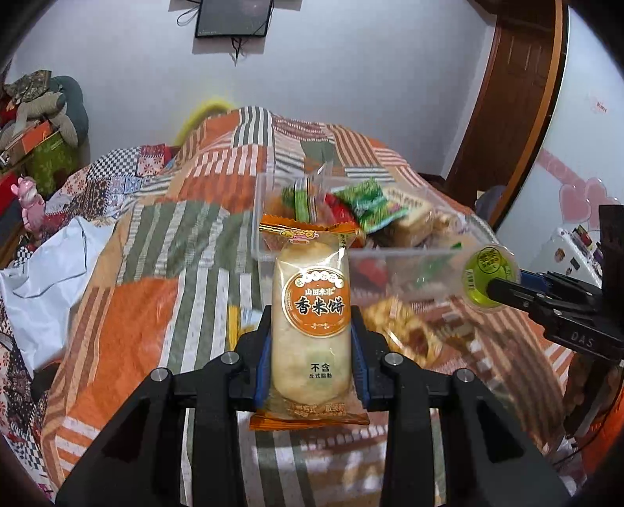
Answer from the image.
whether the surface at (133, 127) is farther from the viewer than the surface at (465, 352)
Yep.
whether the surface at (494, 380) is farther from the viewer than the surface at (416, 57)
Nope.
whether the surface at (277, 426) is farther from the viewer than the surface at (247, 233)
Nope.
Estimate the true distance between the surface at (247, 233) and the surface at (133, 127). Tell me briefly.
I'd say 1449 millimetres.
